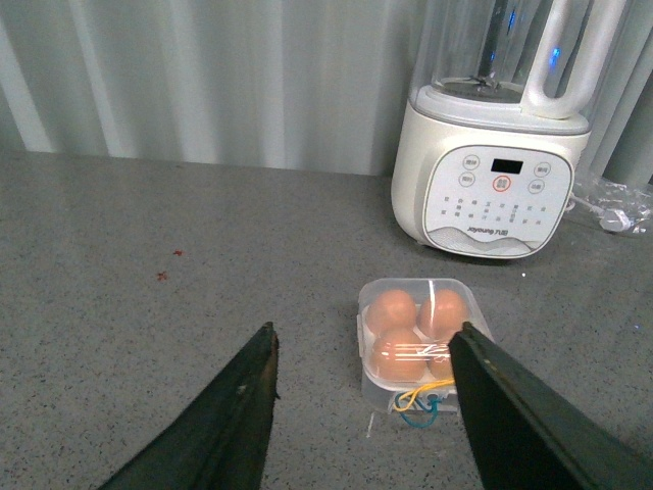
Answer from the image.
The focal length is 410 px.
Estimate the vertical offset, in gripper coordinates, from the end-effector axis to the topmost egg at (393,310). down by 5.9 inches
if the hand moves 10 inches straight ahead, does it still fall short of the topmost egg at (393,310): nope
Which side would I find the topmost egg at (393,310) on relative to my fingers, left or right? right
